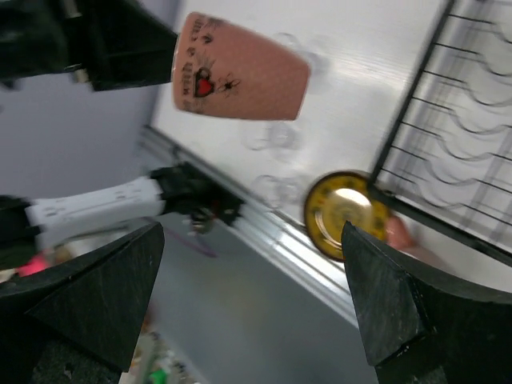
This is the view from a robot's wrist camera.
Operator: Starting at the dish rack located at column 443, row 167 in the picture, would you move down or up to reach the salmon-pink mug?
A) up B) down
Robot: A
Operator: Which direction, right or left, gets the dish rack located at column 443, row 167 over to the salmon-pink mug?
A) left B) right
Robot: A
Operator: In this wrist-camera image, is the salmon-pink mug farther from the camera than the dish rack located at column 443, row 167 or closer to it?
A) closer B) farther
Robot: A
